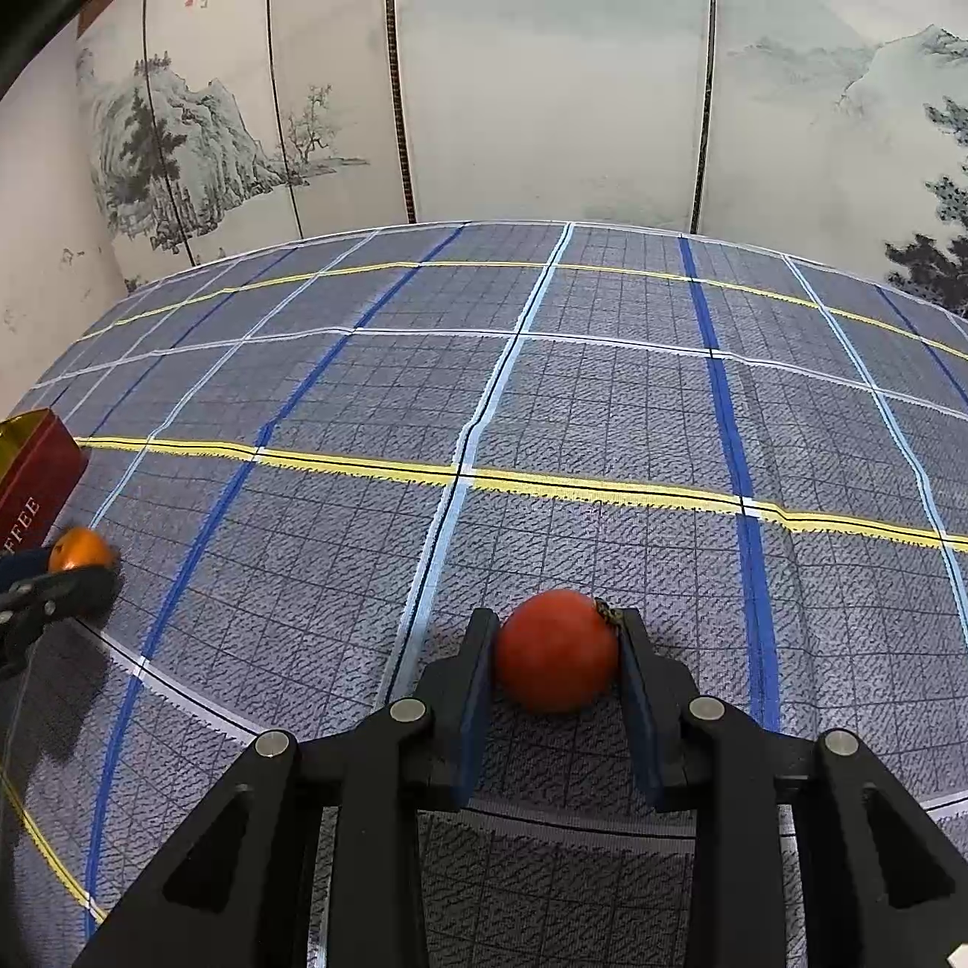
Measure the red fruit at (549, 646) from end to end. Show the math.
True span ≈ 2.8 cm
Edges: (520, 604), (588, 701)
Span in the image = √((588 − 520)² + (701 − 604)²) = 118 px
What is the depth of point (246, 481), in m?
0.168
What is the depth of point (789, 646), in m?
0.121
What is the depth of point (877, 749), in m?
0.096
